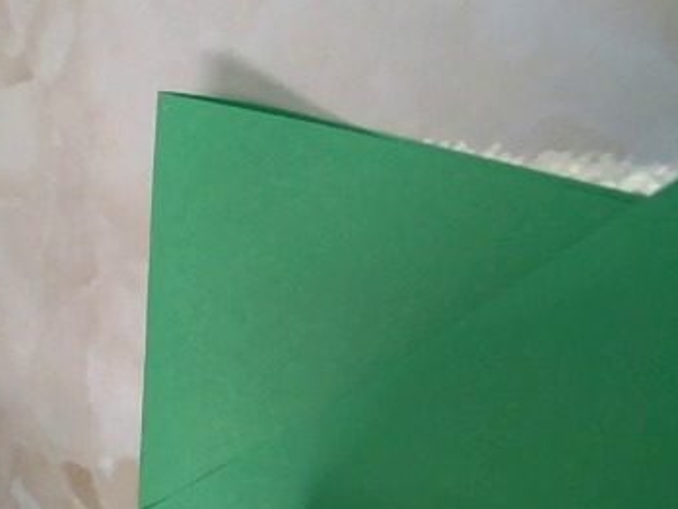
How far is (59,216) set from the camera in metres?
0.121

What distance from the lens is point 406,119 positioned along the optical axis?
79 mm

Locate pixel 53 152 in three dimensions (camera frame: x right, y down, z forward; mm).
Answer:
(-45, -16, 120)

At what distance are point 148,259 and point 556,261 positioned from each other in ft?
0.189

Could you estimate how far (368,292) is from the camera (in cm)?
8.1

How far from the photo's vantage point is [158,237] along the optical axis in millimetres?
102

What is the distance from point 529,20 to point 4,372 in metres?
0.114

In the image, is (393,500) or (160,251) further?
(160,251)

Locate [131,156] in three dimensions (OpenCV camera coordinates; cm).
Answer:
(-2.9, -1.4, 10.7)

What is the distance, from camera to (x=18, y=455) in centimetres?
14.0

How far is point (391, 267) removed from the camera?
7.9 centimetres

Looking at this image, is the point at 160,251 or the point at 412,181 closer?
the point at 412,181

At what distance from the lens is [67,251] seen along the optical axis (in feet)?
0.395

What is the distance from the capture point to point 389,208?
79 mm

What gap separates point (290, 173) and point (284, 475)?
0.035 metres

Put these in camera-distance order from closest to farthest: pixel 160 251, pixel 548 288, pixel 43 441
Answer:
pixel 548 288
pixel 160 251
pixel 43 441

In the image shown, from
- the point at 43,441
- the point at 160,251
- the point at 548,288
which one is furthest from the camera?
the point at 43,441

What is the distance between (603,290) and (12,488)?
12.4cm

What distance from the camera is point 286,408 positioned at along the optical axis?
0.293ft

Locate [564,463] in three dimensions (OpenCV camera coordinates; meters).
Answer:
(0.020, 0.019, 0.068)

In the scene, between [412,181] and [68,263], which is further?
[68,263]

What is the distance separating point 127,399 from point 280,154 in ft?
0.165

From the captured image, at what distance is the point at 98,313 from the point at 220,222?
3.5 centimetres
